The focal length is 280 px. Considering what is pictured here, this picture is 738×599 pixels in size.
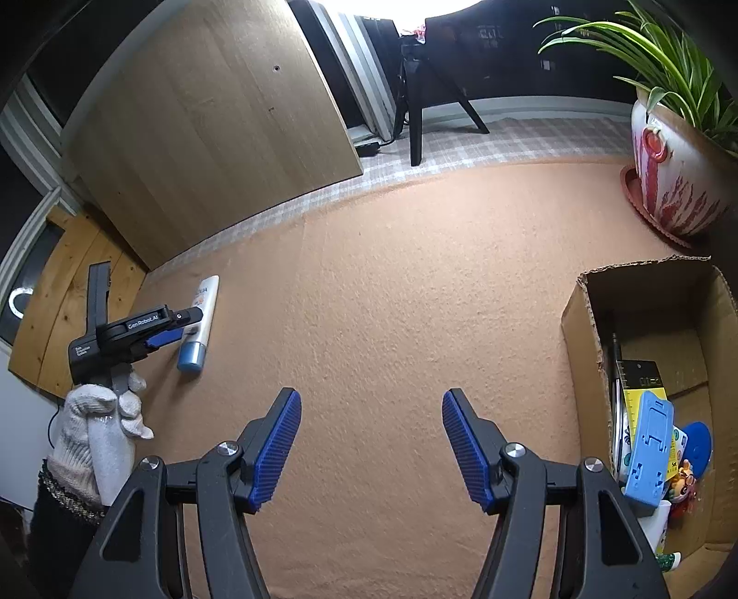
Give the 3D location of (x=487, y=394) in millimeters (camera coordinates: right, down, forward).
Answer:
(89, 57, 196)

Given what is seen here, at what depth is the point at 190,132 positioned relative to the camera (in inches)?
12.27

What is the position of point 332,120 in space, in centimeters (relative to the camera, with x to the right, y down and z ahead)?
(-5.1, -27.5, 32.3)

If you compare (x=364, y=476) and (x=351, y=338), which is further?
(x=351, y=338)

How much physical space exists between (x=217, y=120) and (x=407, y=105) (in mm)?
281

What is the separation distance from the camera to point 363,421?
8.66 inches

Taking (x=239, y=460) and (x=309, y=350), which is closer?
(x=239, y=460)

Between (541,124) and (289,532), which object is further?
(541,124)

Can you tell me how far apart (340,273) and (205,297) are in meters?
0.197

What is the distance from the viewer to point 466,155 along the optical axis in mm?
341

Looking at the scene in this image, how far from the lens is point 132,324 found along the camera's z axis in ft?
0.669

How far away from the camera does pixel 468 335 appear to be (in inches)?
8.79

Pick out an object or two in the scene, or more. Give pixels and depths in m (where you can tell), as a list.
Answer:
- tube (204,300): 0.339 m
- wooden board (208,125): 0.308 m
- open cardboard box (586,332): 0.140 m
- potted plant (669,152)

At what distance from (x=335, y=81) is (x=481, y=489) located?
0.541 meters

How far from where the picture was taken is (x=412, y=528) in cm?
16.6

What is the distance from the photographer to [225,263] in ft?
1.314

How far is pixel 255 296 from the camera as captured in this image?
33.6 centimetres

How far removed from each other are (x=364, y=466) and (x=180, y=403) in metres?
0.264
